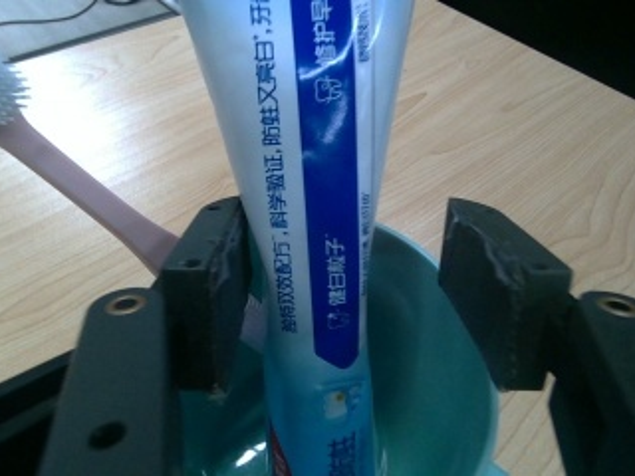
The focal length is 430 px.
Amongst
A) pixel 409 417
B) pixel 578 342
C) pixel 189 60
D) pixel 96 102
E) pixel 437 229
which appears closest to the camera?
pixel 578 342

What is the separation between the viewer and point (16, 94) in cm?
6.8

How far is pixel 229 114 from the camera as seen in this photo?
7.4 centimetres

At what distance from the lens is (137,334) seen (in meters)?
0.06

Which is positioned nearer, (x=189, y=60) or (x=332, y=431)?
(x=332, y=431)

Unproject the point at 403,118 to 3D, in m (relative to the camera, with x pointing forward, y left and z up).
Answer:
(0.326, -0.066, 0.091)

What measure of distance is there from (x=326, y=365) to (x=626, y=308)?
0.06 metres

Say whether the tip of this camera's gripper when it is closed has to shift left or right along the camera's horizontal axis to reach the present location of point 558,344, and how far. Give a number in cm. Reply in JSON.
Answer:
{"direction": "right", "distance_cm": 3.1}

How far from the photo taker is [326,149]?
2.86 inches

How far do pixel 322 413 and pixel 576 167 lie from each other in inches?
11.61

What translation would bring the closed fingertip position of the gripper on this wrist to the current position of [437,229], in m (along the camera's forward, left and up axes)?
(0.149, -0.063, 0.012)

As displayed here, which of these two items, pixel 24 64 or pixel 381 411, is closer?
pixel 381 411

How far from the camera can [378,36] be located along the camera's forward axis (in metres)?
0.07

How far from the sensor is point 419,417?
137mm

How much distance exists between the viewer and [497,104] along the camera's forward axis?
0.35m

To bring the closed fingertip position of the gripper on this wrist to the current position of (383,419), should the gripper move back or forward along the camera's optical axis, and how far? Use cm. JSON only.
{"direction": "forward", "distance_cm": 4.1}

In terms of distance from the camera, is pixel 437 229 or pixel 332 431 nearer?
pixel 332 431

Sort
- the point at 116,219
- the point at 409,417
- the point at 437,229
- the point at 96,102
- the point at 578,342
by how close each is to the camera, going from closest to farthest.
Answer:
the point at 578,342 → the point at 116,219 → the point at 409,417 → the point at 437,229 → the point at 96,102

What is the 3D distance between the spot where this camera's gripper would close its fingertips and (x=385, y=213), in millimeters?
157

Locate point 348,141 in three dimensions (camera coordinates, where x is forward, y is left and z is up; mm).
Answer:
(73, -5, 16)

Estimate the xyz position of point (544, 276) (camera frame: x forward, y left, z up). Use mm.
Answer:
(72, -38, -7)

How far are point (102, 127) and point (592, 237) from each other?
328mm

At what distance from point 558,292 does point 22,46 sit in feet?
5.29

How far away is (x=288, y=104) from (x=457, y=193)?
0.23 m

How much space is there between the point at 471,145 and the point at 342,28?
27.3cm

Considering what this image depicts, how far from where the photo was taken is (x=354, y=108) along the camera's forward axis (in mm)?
71

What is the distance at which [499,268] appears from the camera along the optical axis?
0.260 feet
